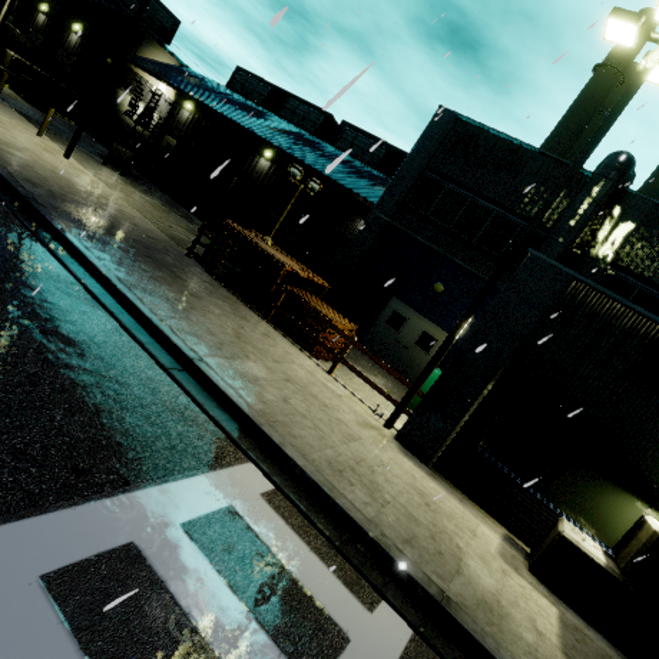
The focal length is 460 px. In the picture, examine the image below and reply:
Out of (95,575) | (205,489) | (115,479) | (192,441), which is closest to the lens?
(95,575)

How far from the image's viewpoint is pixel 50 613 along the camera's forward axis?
308 centimetres

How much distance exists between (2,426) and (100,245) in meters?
6.78

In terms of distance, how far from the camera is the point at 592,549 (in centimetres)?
786

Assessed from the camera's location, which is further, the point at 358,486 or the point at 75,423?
the point at 358,486

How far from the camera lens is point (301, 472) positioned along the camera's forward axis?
6.43 meters

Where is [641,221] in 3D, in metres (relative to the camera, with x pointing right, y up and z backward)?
(10.61, 3.67, -15.73)

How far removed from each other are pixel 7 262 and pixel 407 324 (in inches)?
569

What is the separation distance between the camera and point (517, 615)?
6.38 meters

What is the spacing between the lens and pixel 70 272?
8.43 meters

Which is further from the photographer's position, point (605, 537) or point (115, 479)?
point (605, 537)

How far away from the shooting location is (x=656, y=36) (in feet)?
30.4

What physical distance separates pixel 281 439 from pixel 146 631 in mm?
3595

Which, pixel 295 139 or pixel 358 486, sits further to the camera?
pixel 295 139

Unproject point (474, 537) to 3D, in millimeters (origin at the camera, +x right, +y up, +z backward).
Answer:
(2539, -3653, -7965)

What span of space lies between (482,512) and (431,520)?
8.11ft

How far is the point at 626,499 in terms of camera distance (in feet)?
28.4

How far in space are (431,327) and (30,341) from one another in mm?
15096

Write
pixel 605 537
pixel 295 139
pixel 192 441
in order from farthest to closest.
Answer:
pixel 295 139 > pixel 605 537 > pixel 192 441

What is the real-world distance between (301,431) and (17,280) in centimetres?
501

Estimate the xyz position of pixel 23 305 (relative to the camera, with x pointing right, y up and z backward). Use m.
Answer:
(-4.32, 0.33, -6.46)

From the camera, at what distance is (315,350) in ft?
41.7

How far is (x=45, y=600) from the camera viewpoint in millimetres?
3128
